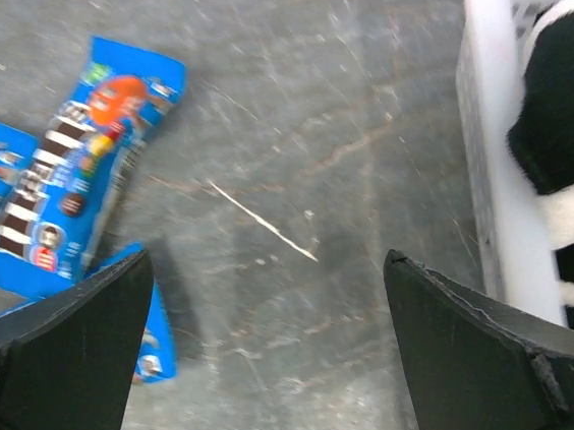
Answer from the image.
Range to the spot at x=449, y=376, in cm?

Around 9.8 cm.

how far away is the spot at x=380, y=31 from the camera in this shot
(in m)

Around 0.247 m.

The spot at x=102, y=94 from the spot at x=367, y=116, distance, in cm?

Around 13.8 cm.

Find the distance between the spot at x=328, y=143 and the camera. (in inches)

Around 9.2 in.

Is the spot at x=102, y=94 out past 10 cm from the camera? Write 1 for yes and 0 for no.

1

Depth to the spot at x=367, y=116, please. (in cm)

Around 23.8 cm.

